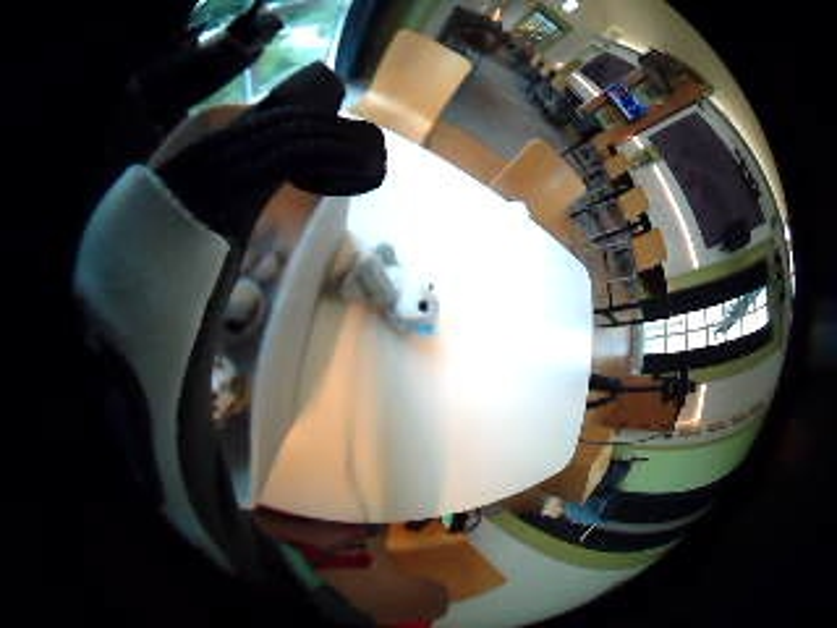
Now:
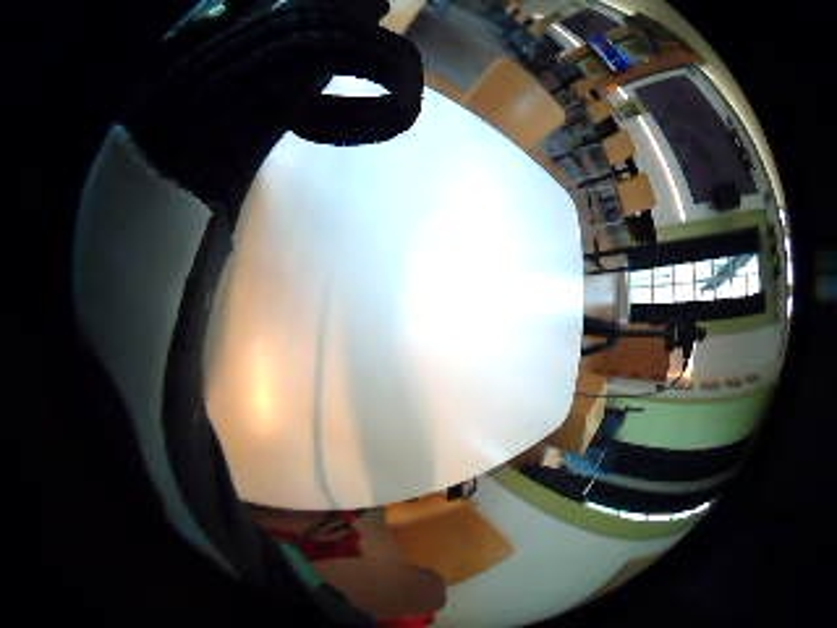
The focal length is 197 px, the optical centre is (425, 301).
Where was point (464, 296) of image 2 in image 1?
[494, 360]
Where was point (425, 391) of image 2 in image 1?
[459, 429]
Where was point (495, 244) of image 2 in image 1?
[520, 319]
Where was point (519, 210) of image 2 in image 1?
[540, 289]
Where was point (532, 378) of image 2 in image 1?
[540, 425]
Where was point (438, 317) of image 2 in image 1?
[475, 375]
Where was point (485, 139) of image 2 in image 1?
[518, 227]
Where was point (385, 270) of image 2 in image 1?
[443, 339]
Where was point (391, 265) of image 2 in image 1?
[447, 335]
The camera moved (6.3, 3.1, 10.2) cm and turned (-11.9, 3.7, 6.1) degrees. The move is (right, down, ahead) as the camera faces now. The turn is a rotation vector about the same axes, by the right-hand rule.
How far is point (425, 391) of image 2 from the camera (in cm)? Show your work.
Match in image 1: (459, 429)
Lens distortion: too large to triangulate
Estimated depth: about 27.0 cm
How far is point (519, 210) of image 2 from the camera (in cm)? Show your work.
Match in image 1: (540, 289)
Lens distortion: too large to triangulate
Estimated depth: about 36.9 cm
